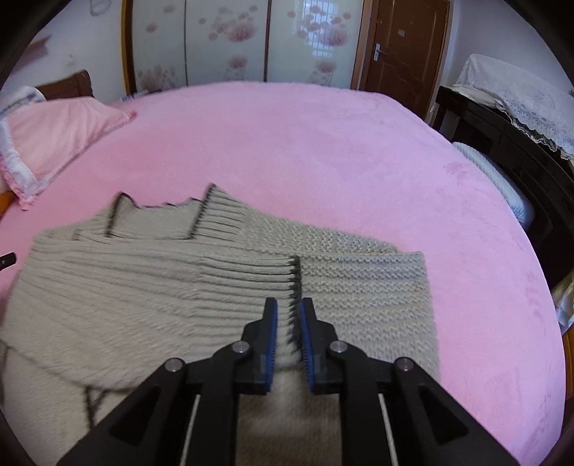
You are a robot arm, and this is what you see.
Question: Find the depth of the collar at column 157, row 214. I need it in cm. Digits only.
Answer: 19.9

Question: Let me know whether the surface at column 339, row 242 is farther from the camera than 30 centimeters. Answer yes or no.
Answer: no

Question: Could you check which is nearer to the camera, the surface at column 161, row 135 or the surface at column 403, row 163?
Answer: surface at column 403, row 163

Question: Need depth of the surface at column 381, row 250 from the camera. I need it in cm. Digits only.
Answer: 16.7

Question: Quick check: how far is the collar at column 157, row 214 from the surface at column 291, row 217 (cm)? Digits only.
Answer: 14.1

Question: Does the surface at column 210, row 341 appear closer to the camera than the surface at column 209, row 92 in this picture? Answer yes or no.
Answer: yes

Question: Distance of the surface at column 291, row 217 from the lens (cm)? Digits only.
Answer: 22.2

